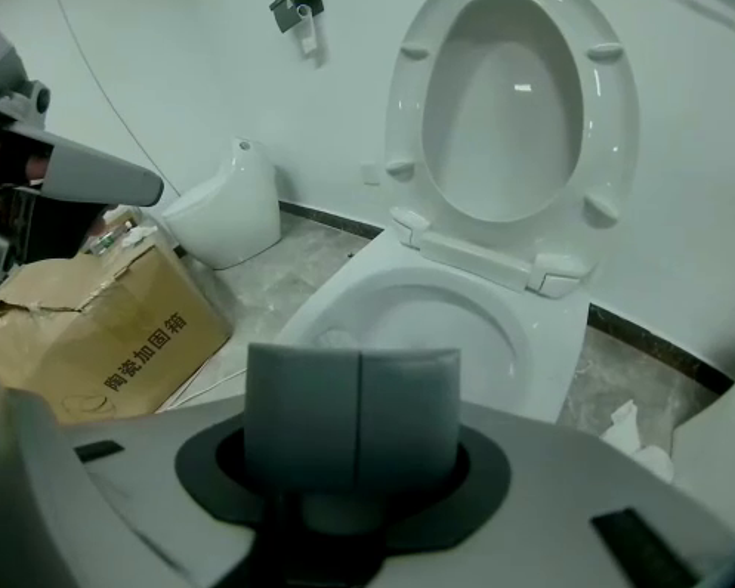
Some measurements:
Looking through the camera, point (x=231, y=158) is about 0.82 m away.
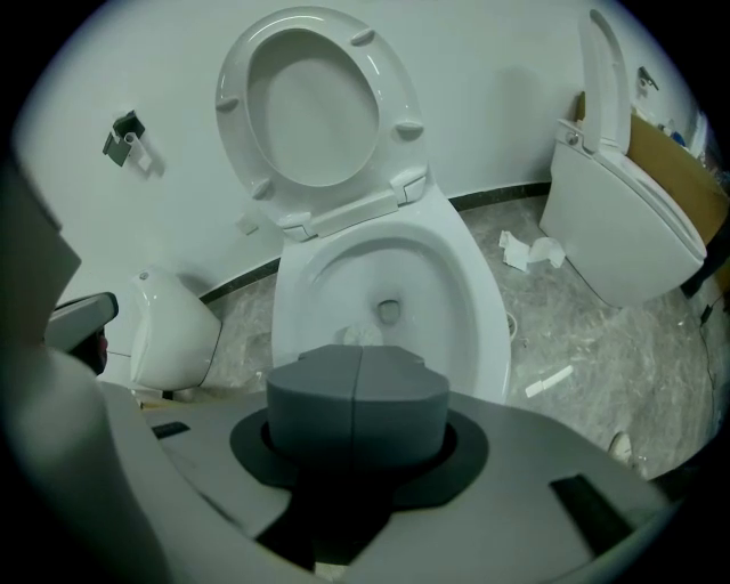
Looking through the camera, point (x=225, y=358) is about 0.78 m away.
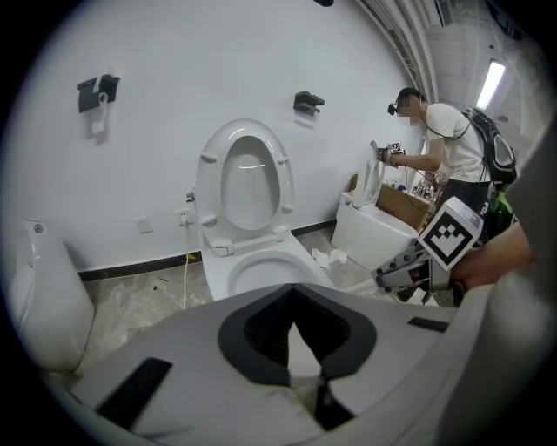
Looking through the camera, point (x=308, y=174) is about 0.96 m away.
